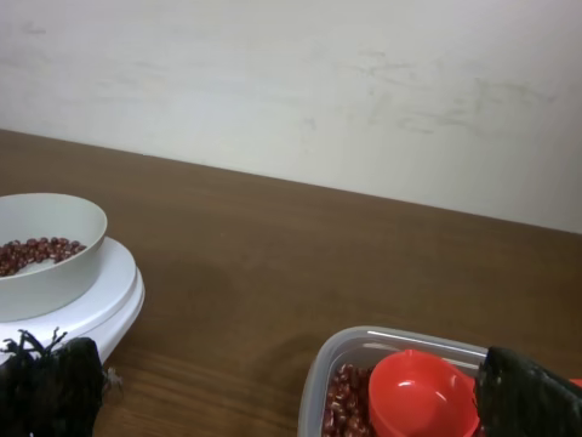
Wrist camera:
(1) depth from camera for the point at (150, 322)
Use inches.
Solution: Around 13.3 in.
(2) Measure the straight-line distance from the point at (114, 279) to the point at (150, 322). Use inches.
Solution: They're about 1.9 in apart.
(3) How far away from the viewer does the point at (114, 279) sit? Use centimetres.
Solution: The depth is 32.2 cm.
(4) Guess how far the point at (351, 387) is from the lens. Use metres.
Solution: 0.236 m or so.
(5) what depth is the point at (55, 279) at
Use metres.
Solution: About 0.261 m from the camera.
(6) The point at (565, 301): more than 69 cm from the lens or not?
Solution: no
